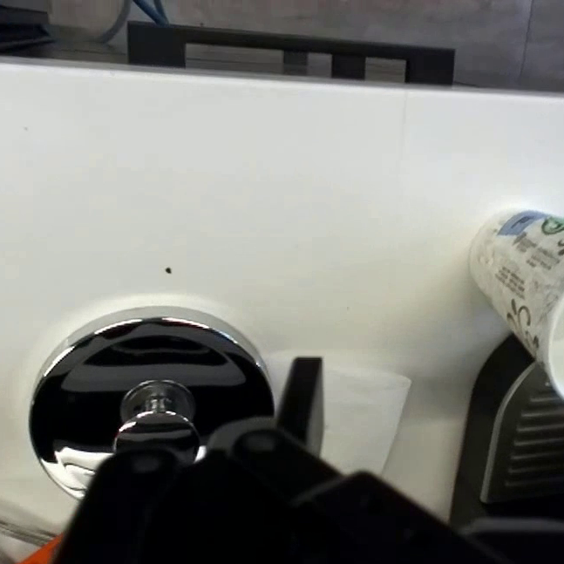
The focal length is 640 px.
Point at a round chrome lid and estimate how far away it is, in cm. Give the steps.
Location: (152, 377)
Opposite edges: (29, 428), (255, 351)
Size in pixels = √((255 - 29)² + (428 - 351)²) = 239 px
Physical size ≈ 12.2 cm
Depth = focal length · physical size / size in pixels = 640 · 12.2 / 239 = 32.7 cm
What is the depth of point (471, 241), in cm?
38.1
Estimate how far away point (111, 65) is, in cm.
30.7
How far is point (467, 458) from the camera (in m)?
0.434
